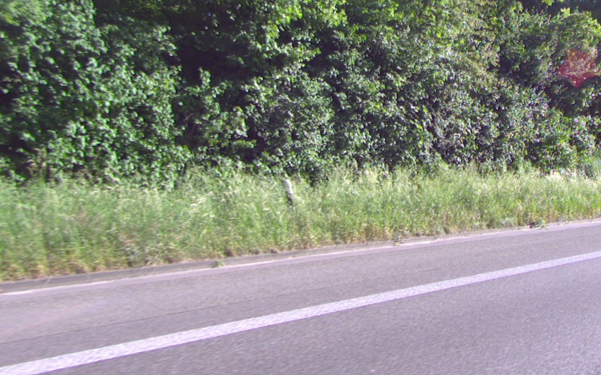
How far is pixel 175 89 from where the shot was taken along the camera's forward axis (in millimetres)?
11768

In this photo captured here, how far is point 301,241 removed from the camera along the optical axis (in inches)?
387

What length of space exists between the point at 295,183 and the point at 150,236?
5.10 meters

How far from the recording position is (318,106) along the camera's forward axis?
1432 centimetres

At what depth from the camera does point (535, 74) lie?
2071 centimetres

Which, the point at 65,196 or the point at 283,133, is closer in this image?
the point at 65,196

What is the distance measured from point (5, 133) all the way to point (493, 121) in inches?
570

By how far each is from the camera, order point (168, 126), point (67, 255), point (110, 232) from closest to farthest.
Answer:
point (67, 255) < point (110, 232) < point (168, 126)

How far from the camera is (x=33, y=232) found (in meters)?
7.54

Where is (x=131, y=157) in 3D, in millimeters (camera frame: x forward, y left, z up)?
(11356, 3307, 578)

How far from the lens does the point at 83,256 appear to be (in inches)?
305

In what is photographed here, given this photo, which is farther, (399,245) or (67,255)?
(399,245)

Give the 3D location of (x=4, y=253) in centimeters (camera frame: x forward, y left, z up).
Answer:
(729, 365, -79)

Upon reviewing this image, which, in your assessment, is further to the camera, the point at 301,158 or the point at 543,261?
the point at 301,158

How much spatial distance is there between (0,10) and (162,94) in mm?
3653

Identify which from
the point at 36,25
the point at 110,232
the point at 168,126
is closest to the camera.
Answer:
the point at 110,232

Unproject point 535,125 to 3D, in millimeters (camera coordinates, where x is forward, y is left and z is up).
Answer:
(20262, -8577, 2174)

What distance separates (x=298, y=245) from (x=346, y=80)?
20.7ft

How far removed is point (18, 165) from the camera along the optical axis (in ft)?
34.9

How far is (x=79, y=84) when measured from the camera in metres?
10.8

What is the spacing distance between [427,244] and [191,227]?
14.7 ft

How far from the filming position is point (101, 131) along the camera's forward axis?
36.7ft

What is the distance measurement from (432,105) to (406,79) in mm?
2001
